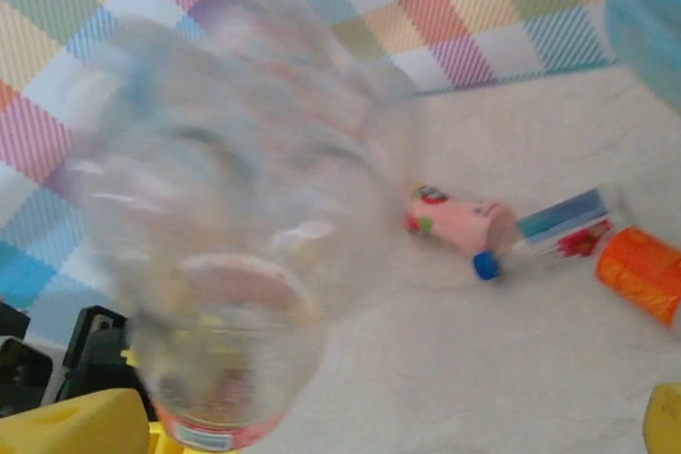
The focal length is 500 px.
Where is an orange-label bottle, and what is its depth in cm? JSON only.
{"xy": [642, 267], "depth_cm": 39.7}
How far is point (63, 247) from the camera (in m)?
0.709
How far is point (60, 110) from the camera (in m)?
0.697
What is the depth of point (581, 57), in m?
0.685
